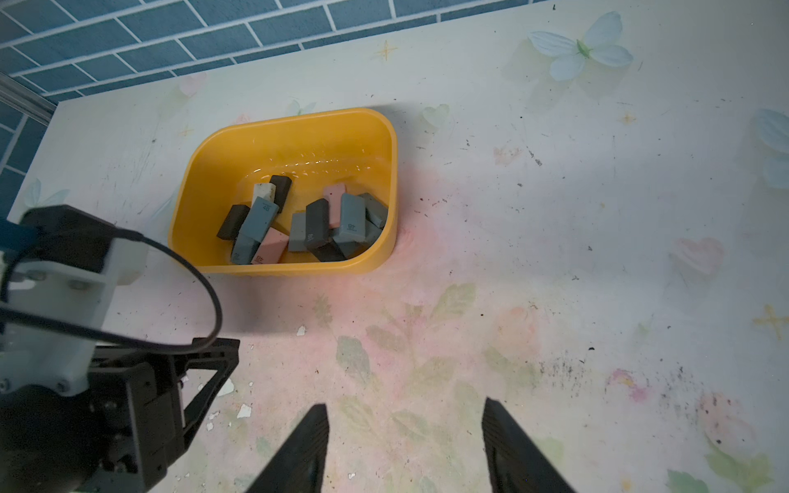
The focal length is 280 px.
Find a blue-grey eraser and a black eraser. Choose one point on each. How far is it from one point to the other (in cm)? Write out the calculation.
Blue-grey eraser: pixel (264, 209), depth ≈ 32.1 cm
Black eraser: pixel (228, 231), depth ≈ 33.8 cm
Gap across the image ≈ 5.7 cm
Depth gap = 33.8 − 32.1 = 1.7 cm
Total distance = √(gap across the image² + depth gap²) = √(5.7² + 1.7²) = 5.9 cm
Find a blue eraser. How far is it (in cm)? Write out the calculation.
Pixel: (351, 202)
Opposite edges: (349, 242), (356, 195)
Size in pixels = √((356 − 349)² + (242 − 195)²) = 48 px
Real size ≈ 4.7 cm
Distance = focal length × real size ÷ size in pixels = 280 × 4.7 ÷ 48 = 27.4 cm
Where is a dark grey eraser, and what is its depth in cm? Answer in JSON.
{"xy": [376, 209], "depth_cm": 30.7}
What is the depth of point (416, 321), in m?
0.283
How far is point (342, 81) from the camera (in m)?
0.403
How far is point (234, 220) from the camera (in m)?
0.342
